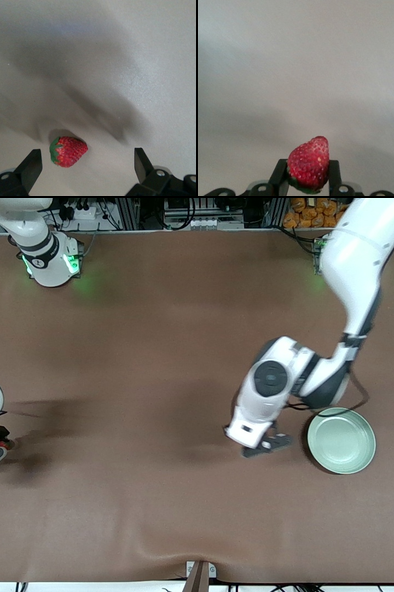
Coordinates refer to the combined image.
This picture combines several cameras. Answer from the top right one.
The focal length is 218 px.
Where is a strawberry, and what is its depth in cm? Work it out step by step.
Position in the image: (308, 163)
Edges: (308, 141), (308, 188)
Size in the image = 188 - 141 = 47 px
Physical size ≈ 3.0 cm
Depth = focal length · physical size / size in the image = 218 · 3.0 / 47 = 13.9 cm
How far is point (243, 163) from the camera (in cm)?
25.2
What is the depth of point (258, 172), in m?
0.25
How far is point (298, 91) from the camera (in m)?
0.25
